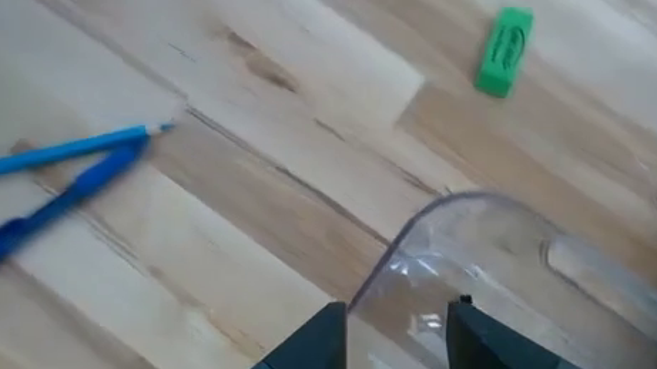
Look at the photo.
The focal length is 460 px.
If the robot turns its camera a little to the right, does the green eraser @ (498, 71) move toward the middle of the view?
Yes.
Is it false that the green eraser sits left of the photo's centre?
Yes.
